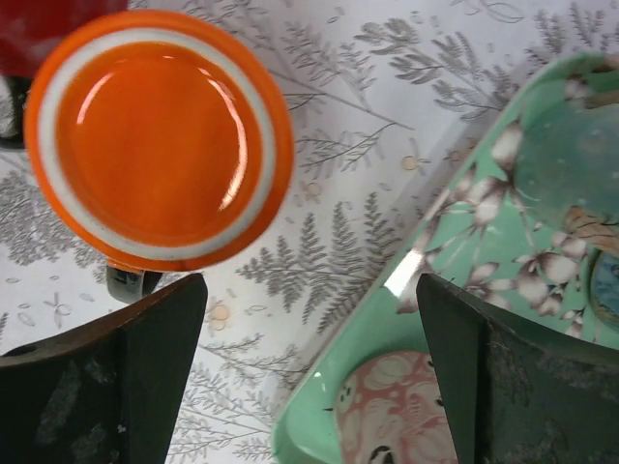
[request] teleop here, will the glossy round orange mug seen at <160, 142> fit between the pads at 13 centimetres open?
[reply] yes
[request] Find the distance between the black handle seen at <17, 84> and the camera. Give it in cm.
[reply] 16.8
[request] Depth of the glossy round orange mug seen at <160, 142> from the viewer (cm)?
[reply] 11.7
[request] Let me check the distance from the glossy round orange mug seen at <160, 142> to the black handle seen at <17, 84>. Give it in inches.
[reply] 4.2
